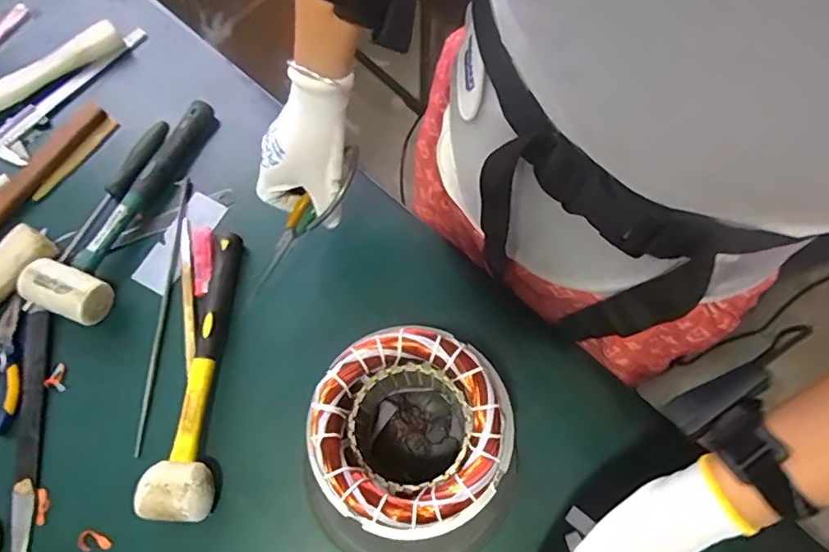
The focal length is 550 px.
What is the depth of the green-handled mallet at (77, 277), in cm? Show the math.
Edge pixels: (30, 304), (215, 119)
Physical size ≈ 28.5 cm
Apparent size = sqrt((215 - 30)^2 + (304 - 119)^2) = 262 px
Depth = focal length * physical size / apparent size = 550 * 28.5 / 262 = 59.8 cm
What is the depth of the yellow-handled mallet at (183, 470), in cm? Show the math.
Edge pixels: (239, 235), (165, 521)
Physical size ≈ 28.8 cm
Apparent size = sqrt((239 - 165)^2 + (521 - 235)^2) = 295 px
Depth = focal length * physical size / apparent size = 550 * 28.8 / 295 = 53.7 cm
